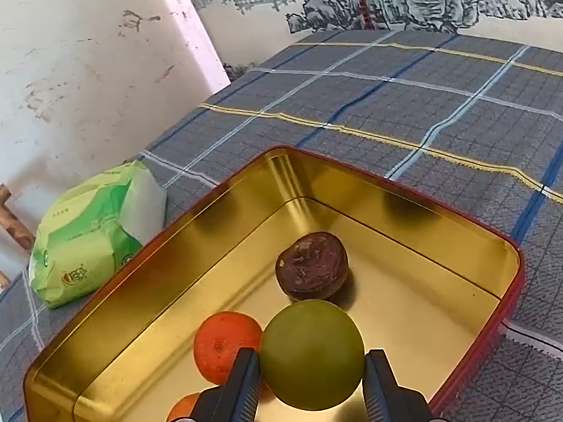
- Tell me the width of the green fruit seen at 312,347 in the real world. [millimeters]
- I'd say 34 mm.
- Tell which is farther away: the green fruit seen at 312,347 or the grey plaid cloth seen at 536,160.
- That's the grey plaid cloth.
